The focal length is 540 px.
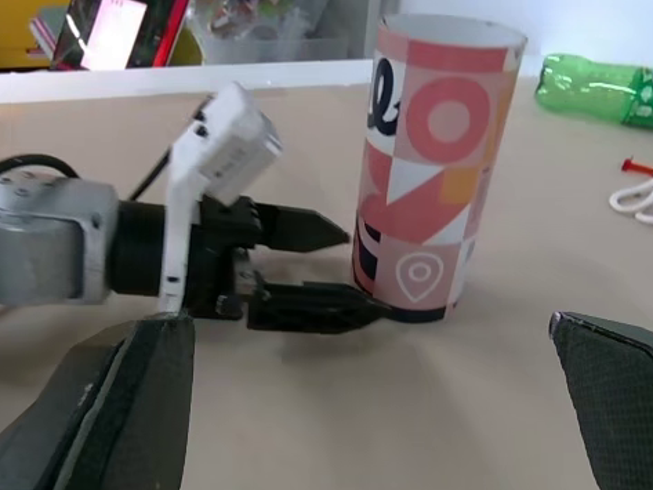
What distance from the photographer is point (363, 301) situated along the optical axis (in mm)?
281

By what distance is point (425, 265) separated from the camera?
0.286 m

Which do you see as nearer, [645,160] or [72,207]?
[72,207]

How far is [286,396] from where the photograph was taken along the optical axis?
251mm

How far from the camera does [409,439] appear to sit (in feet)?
0.764

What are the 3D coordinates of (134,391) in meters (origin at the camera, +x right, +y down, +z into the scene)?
(-0.024, 0.019, 0.067)

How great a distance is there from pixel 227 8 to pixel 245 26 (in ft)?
0.167

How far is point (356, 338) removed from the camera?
28.7 cm

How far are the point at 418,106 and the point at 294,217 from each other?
0.112 meters

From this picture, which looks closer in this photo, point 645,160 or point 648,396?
point 648,396

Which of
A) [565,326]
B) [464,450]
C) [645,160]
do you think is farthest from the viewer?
[645,160]

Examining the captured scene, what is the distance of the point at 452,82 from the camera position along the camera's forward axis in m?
0.237

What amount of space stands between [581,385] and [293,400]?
6.88 inches

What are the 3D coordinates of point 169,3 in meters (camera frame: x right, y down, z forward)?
(-0.237, -0.363, 0.831)

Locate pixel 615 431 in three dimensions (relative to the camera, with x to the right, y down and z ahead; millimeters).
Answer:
(44, 28, 80)

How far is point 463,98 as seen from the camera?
241 millimetres

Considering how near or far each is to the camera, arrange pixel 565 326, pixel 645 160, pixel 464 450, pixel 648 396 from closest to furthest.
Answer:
pixel 648 396, pixel 565 326, pixel 464 450, pixel 645 160

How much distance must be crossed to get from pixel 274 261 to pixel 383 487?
16.7cm

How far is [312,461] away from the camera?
22.1cm

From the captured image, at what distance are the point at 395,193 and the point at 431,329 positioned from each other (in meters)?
0.080

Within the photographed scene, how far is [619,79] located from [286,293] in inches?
21.76

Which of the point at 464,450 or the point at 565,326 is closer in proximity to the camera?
the point at 565,326

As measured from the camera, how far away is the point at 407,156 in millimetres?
257
